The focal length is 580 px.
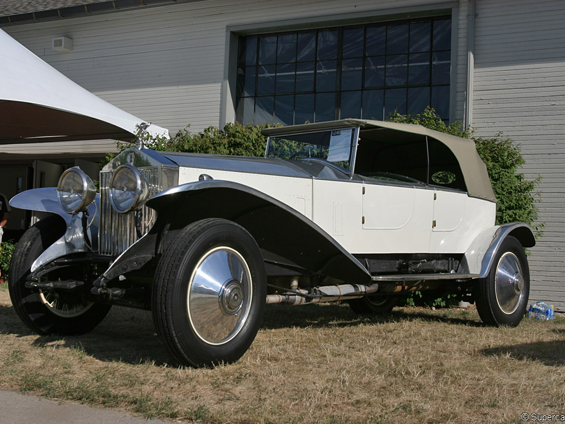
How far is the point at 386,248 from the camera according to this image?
482cm

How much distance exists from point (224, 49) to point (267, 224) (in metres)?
6.84

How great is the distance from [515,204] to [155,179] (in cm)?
523

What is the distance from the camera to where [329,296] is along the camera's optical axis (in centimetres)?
427

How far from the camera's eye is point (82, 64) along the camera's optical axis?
36.9 ft

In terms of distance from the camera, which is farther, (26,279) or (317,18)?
(317,18)

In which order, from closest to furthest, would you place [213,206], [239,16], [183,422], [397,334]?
[183,422] < [213,206] < [397,334] < [239,16]

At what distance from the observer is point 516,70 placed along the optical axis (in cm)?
825

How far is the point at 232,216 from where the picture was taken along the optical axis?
3917 millimetres

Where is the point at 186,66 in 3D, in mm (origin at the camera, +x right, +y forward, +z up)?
(-1705, 10304, 2590)

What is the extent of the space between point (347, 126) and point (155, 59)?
6.73 metres

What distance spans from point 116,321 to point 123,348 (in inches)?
48.5

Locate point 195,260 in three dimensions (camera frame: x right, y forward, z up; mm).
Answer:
(-496, 3300, -276)

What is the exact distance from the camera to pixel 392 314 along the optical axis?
6.44 meters

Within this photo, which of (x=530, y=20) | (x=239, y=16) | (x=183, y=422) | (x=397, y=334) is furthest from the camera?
(x=239, y=16)

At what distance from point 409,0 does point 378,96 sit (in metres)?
1.51

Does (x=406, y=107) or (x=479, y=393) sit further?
(x=406, y=107)

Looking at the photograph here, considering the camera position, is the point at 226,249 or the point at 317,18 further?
the point at 317,18

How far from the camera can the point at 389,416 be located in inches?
106

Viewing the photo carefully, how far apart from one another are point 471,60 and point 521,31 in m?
0.77

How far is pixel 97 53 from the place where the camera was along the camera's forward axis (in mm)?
11113

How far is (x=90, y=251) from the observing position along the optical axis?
415 centimetres

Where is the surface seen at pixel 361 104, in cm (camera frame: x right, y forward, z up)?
(129, 945, 175)
